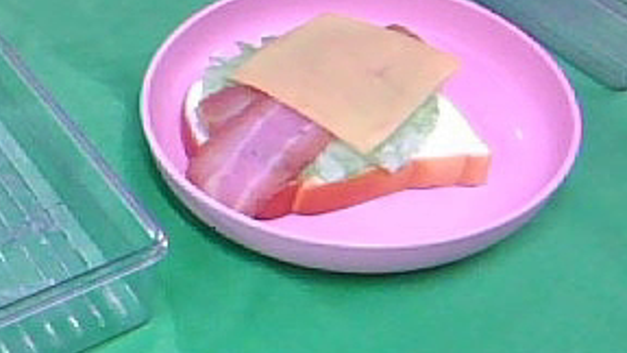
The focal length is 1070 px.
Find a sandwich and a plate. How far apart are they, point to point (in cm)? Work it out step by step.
Sandwich: pixel (327, 116), depth ≈ 50.8 cm
Plate: pixel (510, 88), depth ≈ 55.2 cm
Gap across the image ≈ 10.2 cm
Depth gap = 55.2 - 50.8 = 4.4 cm
Distance = √(gap across the image² + depth gap²) = √(10.2² + 4.4²) = 11.1 cm
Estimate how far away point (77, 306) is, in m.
0.438
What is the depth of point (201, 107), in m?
0.523
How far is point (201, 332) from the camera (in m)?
0.468
